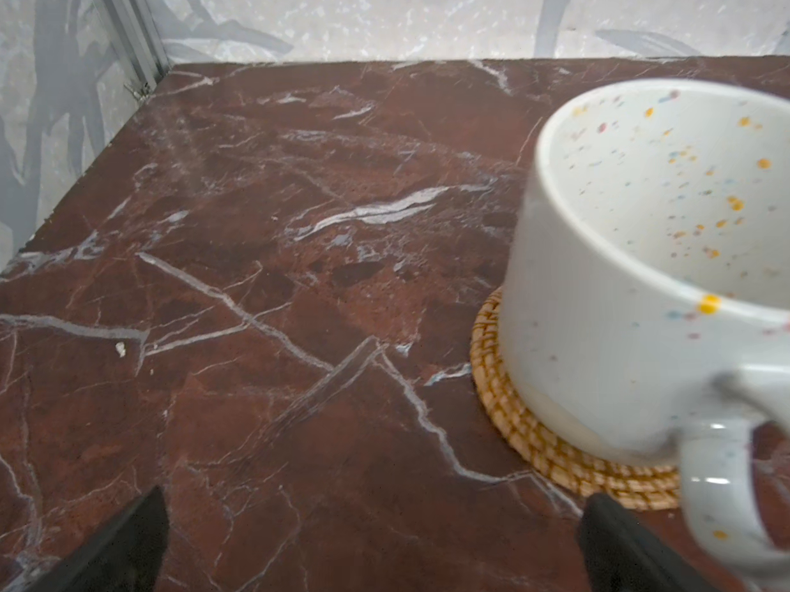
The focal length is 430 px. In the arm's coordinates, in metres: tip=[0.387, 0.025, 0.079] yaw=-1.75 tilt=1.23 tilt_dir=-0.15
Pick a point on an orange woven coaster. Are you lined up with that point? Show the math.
Orange woven coaster: at (544, 455)
Spot straight below the gripper: (385, 587)
Gap right in the picture ≈ 0.061 m
Gap up in the picture ≈ 0.037 m
Picture right, in the arm's axes = (cos(yaw), sin(yaw)) = (cos(-1.75), sin(-1.75)) = (-0.178, -0.984)
Picture up, in the arm's axes = (-sin(yaw), cos(yaw)) = (0.984, -0.178)
Move = gap right × picture right + gap up × picture up = 0.061 × (-0.178, -0.984) + 0.037 × (0.984, -0.178) = (0.026, -0.067) m
Goal = tip + move = (0.387, 0.025) + (0.026, -0.067) = (0.413, -0.042) m
Length of the move = √(0.026² + (-0.067)²) = 0.072 m
Lined up (within 0.02 m)? 0.072 ≥ 0.02, so no
